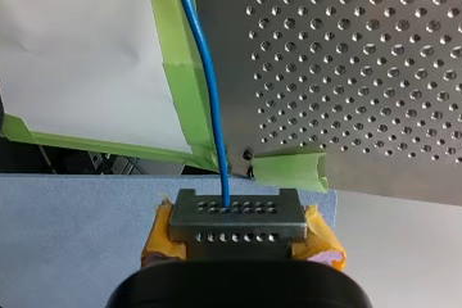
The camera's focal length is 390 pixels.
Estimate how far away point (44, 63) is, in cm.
43.1
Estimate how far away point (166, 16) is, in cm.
32.4
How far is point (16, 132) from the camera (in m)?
0.55
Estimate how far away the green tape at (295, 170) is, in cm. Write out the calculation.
True size ≈ 7.8 cm
Opposite edges: (253, 172), (324, 172)
Apparent size = 324 - 253 = 71 px
Depth = focal length · true size / apparent size = 390 · 7.8 / 71 = 42.8 cm
